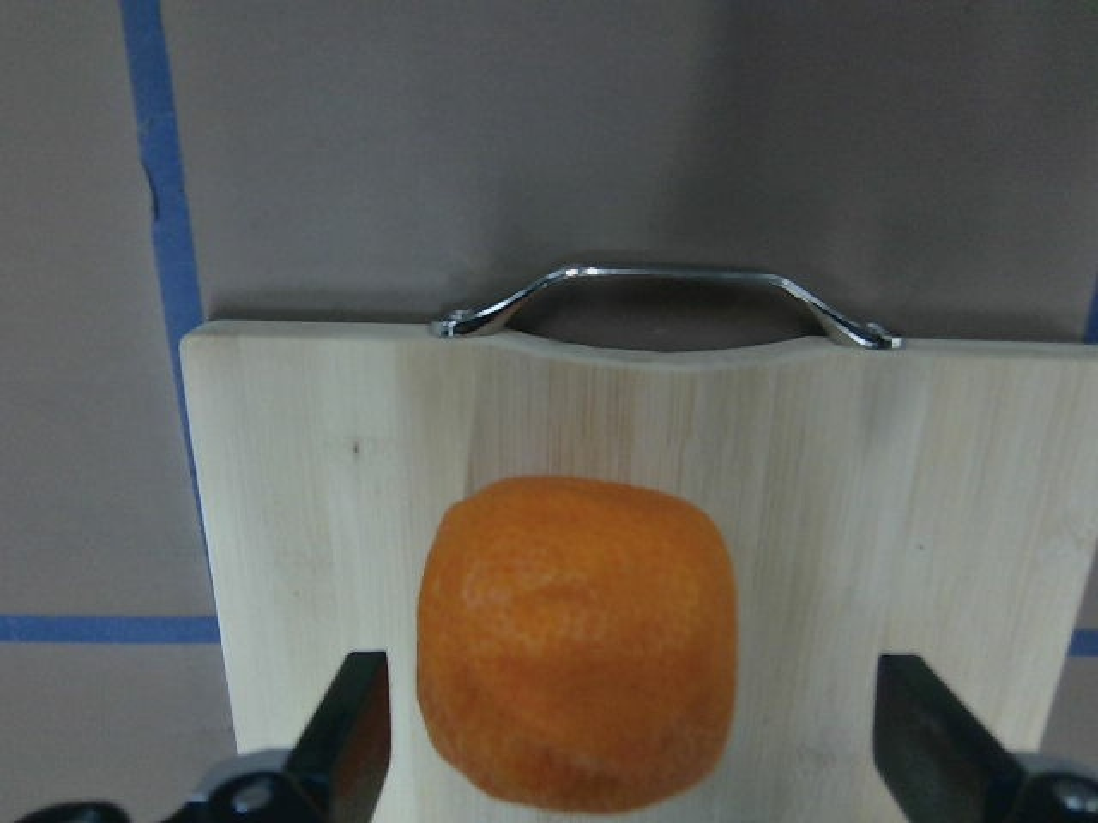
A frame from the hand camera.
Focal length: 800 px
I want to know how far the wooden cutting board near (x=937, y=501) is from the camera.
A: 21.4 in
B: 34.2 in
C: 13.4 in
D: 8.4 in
D: 8.4 in
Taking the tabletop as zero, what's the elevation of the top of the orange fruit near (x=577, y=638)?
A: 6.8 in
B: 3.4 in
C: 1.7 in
B: 3.4 in
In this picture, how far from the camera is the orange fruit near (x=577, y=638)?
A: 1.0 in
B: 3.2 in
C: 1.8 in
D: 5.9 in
D: 5.9 in
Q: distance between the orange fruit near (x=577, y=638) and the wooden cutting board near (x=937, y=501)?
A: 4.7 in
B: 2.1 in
A: 4.7 in
